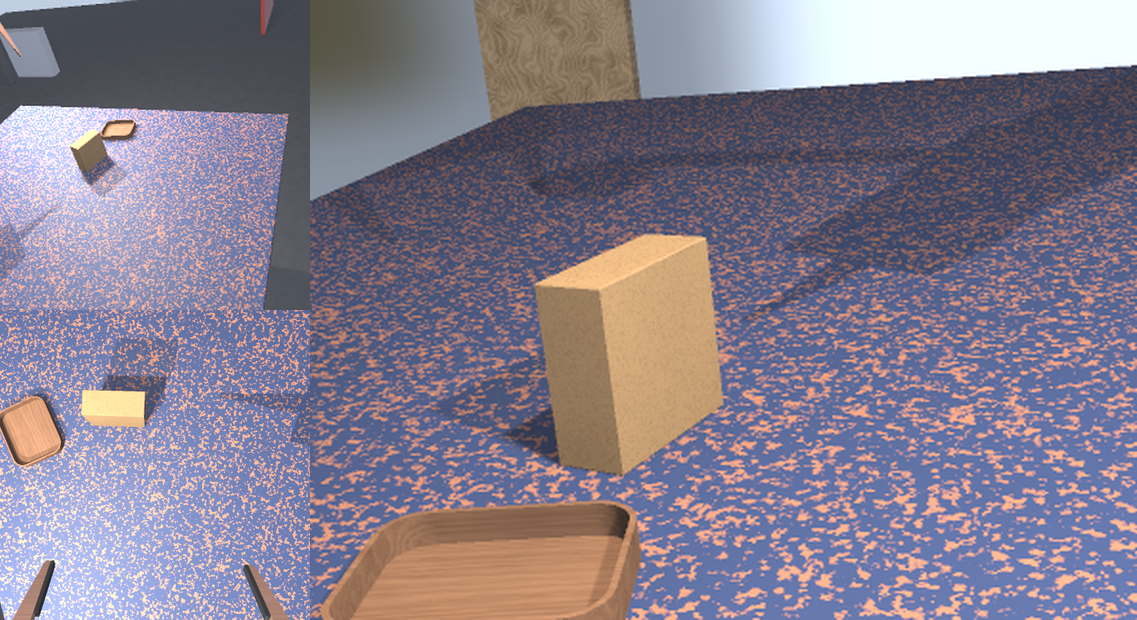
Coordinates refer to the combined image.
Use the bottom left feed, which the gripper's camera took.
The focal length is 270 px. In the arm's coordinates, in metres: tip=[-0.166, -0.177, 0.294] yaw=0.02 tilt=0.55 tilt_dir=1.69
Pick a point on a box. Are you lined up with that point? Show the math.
Box: pixel (114, 407)
Spot straight below the gripper: (148, 499)
Gap right in the picture ≈ -0.052 m
Gap up in the picture ≈ 0.143 m
Picture right, in the arm's axes = (cos(yaw), sin(yaw)) = (cos(0.02), sin(0.02)) = (1.000, 0.020)
Picture up, in the arm's axes = (-sin(yaw), cos(yaw)) = (-0.020, 1.000)
Move = gap right × picture right + gap up × picture up = -0.052 × (1.000, 0.020) + 0.143 × (-0.020, 1.000) = (-0.055, 0.142) m
New position = tip + move = (-0.166, -0.177) + (-0.055, 0.142) = (-0.221, -0.035) m
Distance to move = √((-0.055)² + 0.142²) = 0.152 m
Lined up (within 0.02 m)? 0.152 ≥ 0.02, so no
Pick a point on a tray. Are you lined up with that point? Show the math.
Tray: pixel (30, 431)
Spot straight below the gripper: (148, 499)
Gap right in the picture ≈ -0.220 m
Gap up in the picture ≈ 0.119 m
Picture right, in the arm's axes = (cos(yaw), sin(yaw)) = (cos(0.02), sin(0.02)) = (1.000, 0.020)
Picture up, in the arm's axes = (-sin(yaw), cos(yaw)) = (-0.020, 1.000)
Move = gap right × picture right + gap up × picture up = -0.220 × (1.000, 0.020) + 0.119 × (-0.020, 1.000) = (-0.222, 0.115) m
New position = tip + move = (-0.166, -0.177) + (-0.222, 0.115) = (-0.388, -0.062) m
Distance to move = √((-0.222)² + 0.115²) = 0.250 m
Lined up (within 0.02 m)? 0.250 ≥ 0.02, so no
